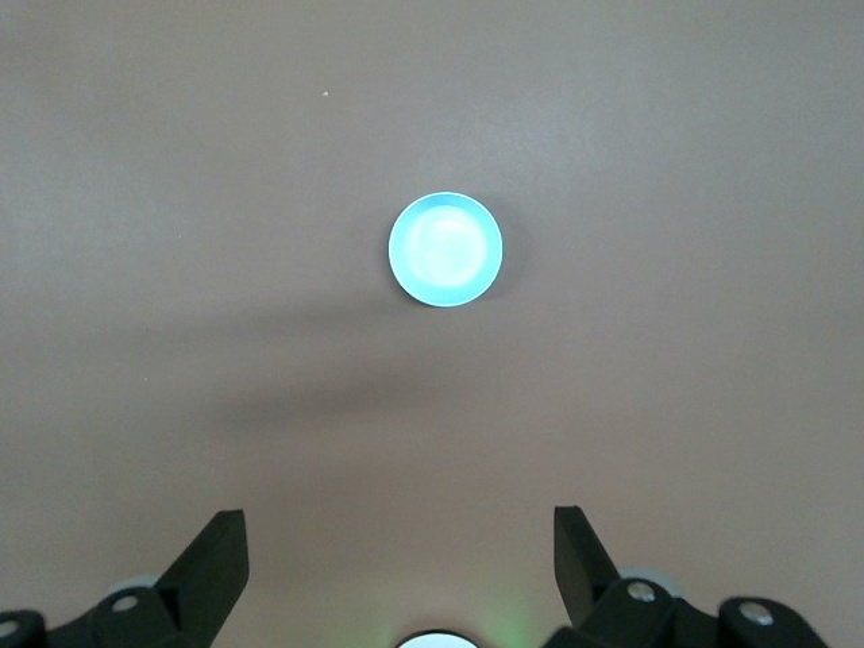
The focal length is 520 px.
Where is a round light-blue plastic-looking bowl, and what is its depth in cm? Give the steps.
Location: (446, 228)
Endpoints: (389, 249), (502, 249)
Span in pixels = 502 − 389 = 113 px
True span ≈ 12.4 cm
Depth = focal length × true span / span in pixels = 520 × 12.4 / 113 = 57.1 cm
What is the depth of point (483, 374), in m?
0.622
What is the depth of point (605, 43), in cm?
54.2
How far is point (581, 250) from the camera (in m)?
0.589
